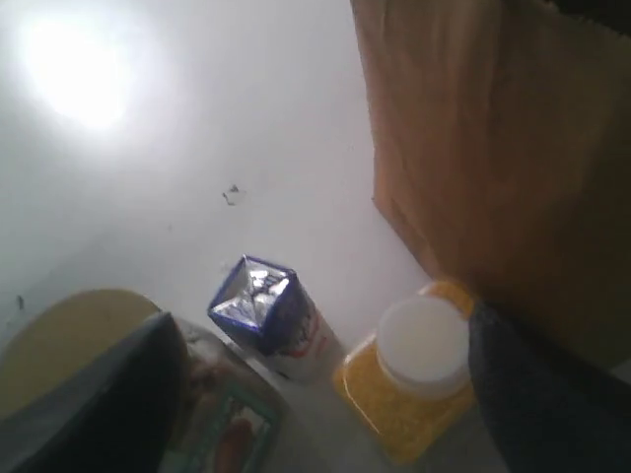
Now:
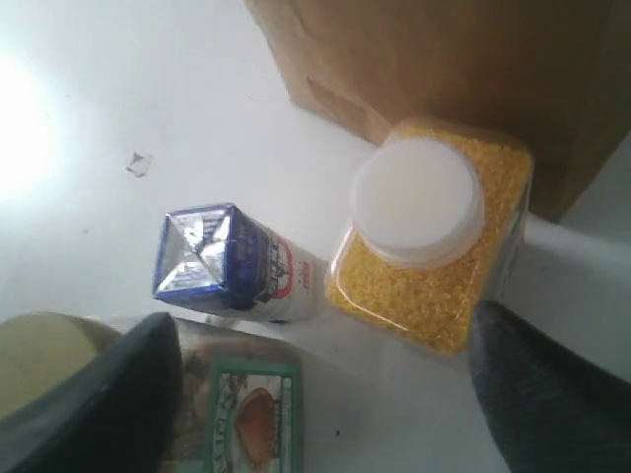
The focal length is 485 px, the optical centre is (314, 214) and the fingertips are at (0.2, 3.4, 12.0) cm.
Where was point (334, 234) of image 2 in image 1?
[358, 329]
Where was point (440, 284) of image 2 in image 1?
[416, 411]
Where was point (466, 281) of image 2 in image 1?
[436, 418]
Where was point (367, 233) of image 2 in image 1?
[380, 349]
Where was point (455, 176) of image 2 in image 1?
[458, 345]
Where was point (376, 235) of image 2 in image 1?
[387, 356]
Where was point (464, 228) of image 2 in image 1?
[450, 381]
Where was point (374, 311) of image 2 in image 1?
[361, 407]
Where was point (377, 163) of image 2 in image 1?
[410, 305]
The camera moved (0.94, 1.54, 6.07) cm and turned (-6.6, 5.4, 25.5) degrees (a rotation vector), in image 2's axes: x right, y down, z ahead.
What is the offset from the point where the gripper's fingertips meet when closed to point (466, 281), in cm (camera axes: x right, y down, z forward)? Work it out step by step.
Match in image 1: (436, 418)
Lens distortion: small, but the shift is too small to rely on once the turn is undone
Depth by eye ≈ 16.8 cm
Right of the camera = (x − centre x) × depth ÷ focal length = (466 − 314) × 16.8 ÷ 485 = 5.3 cm
Down from the camera = (y − centre y) × depth ÷ focal length = (281 − 214) × 16.8 ÷ 485 = 2.3 cm
From the fingertips = (right, down, depth) − fingertips = (5.3, 2.3, 16.8) − (0.2, 3.4, 12.0) = (5.1, -1.1, 4.8) cm
Would closing now pinch that exact spot? no
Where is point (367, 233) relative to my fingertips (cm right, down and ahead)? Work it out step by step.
Match in image 1: (380, 349)
Lens distortion: small
With the camera's turn undone = (380, 349) rotated by (6.6, -5.4, -25.5) degrees = (372, 261)
Parallax in y = 261 − 233 = 28 px
Pixels from centre = 261 − 214 = 47 px
Depth = (focal length × move down − pixels from centre × move ahead) ÷ parallax = (485 × 1.54 − 47 × 6.07) ÷ 28 = (746.9 − 285.29) ÷ 28 = 461.61 ÷ 28 = 16.5 cm
Right of the camera = (x − centre x) × depth ÷ focal length = (367 − 314) × 16.5 ÷ 485 = 1.8 cm
Down from the camera = (y − centre y) × depth ÷ focal length = (233 − 214) × 16.5 ÷ 485 = 0.6 cm
From the fingertips = (right, down, depth) − fingertips = (1.8, 0.6, 16.5) − (0.2, 3.4, 12.0) = (1.6, -2.8, 4.5) cm
Would closing now pinch that exact spot? no
